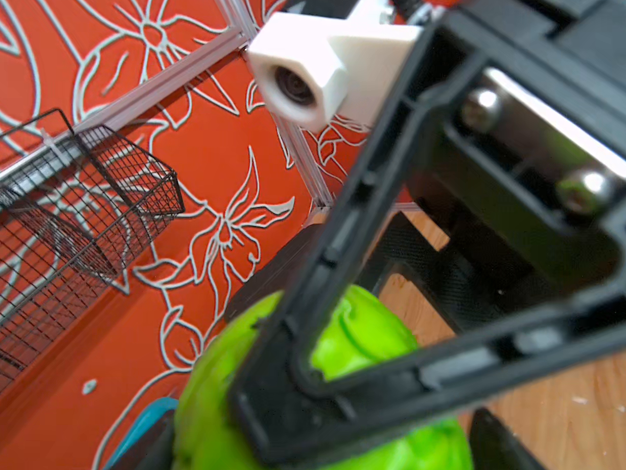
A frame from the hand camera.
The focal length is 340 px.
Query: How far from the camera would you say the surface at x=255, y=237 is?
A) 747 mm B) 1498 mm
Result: A
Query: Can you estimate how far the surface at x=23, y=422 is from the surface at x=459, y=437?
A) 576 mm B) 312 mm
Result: A
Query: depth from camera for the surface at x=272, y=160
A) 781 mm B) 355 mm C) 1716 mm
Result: A
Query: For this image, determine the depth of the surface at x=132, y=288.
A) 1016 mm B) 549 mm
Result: B
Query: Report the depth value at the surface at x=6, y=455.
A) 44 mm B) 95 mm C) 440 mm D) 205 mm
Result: C
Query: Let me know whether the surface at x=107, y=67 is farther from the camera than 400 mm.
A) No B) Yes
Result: B
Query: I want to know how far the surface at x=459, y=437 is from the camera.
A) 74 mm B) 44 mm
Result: A
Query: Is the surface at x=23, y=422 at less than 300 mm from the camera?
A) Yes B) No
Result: B
